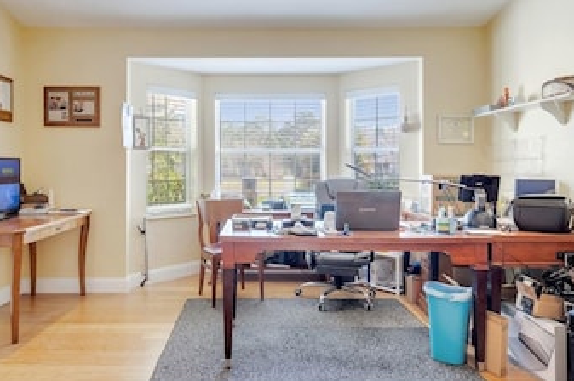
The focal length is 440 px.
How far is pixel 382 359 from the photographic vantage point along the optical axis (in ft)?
9.43

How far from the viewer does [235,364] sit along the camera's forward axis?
2.73m

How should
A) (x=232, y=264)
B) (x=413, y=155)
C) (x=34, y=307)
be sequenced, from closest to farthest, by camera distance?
(x=232, y=264) → (x=34, y=307) → (x=413, y=155)

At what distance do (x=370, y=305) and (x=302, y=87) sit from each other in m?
2.58

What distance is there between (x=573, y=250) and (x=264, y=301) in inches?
91.2

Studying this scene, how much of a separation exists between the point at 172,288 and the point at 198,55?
229cm

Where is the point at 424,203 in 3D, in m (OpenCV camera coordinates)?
(1.31, 0.10, 4.36)

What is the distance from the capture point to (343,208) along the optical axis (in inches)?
112

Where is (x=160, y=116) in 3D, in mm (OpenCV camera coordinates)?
(-1387, -820, 4624)

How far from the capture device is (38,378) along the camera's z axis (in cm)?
251

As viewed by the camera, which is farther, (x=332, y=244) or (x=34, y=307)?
(x=34, y=307)

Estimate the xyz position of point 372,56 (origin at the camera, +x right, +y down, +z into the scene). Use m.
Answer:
(0.81, -1.32, 4.24)

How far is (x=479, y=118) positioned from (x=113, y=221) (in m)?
3.67

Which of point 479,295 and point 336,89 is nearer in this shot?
point 479,295

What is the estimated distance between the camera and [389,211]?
2.87 m

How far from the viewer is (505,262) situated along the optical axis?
2.87 m

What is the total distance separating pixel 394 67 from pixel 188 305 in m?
3.18

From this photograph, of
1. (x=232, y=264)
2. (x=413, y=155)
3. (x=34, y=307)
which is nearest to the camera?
(x=232, y=264)

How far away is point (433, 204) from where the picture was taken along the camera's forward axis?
4076 millimetres

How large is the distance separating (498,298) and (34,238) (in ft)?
10.7

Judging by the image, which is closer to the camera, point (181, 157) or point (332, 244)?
point (332, 244)

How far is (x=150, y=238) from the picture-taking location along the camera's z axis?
448cm

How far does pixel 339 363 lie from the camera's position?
281 cm
